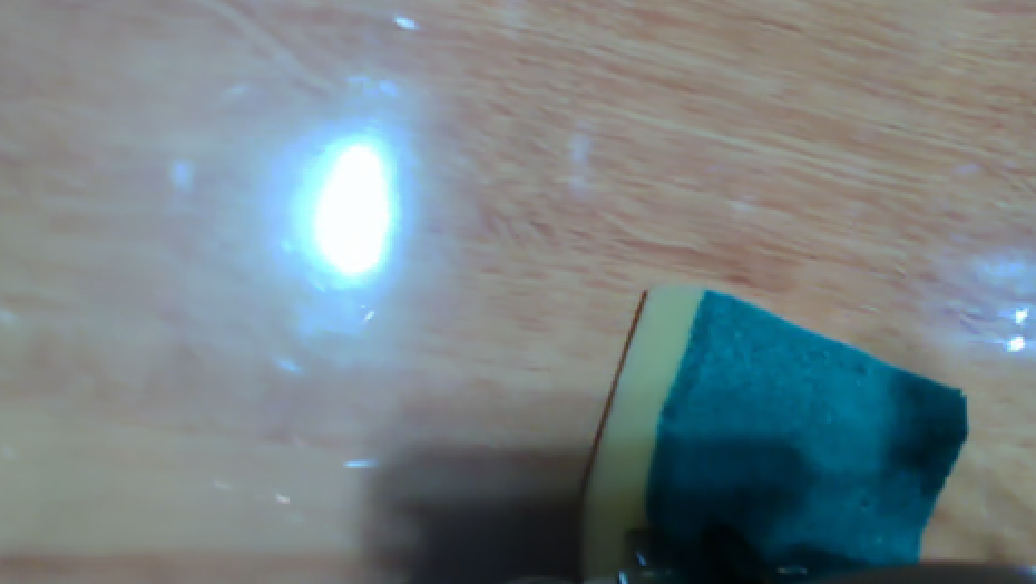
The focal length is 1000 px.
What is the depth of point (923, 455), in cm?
22.9
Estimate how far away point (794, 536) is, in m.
0.220
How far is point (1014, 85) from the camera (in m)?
0.258
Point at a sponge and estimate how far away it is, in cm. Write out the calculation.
Position in the image: (783, 442)
Edge pixels: (604, 418), (925, 525)
Size in pixels = sqrt((925 - 604)**2 + (525 - 418)**2) = 338 px
Real size ~ 7.6 cm
Distance = focal length * real size / size in pixels = 1000 * 7.6 / 338 = 22.5 cm
